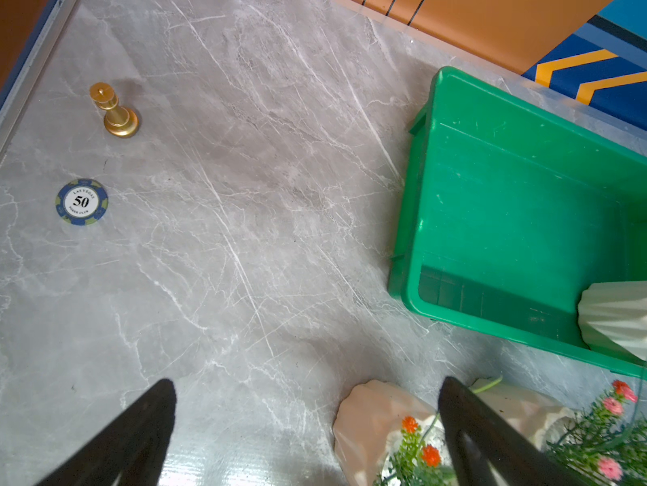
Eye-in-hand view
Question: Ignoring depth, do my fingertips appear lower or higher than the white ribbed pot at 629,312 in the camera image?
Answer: In the camera image, the fingertips appear lower than the white ribbed pot at 629,312.

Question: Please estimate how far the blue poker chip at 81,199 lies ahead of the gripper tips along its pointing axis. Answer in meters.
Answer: The axial distance from the jaws to the blue poker chip at 81,199 is 0.173 meters.

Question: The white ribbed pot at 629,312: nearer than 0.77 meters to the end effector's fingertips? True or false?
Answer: true

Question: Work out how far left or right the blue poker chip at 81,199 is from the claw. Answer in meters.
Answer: The left/right displacement of the blue poker chip at 81,199 relative to the tool tip is 0.207 meters to the left.

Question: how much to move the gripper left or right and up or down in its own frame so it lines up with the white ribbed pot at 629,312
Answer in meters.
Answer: To line the gripper up with the white ribbed pot at 629,312 in its own frame, it should move 0.352 meters to the right and 0.115 meters down.

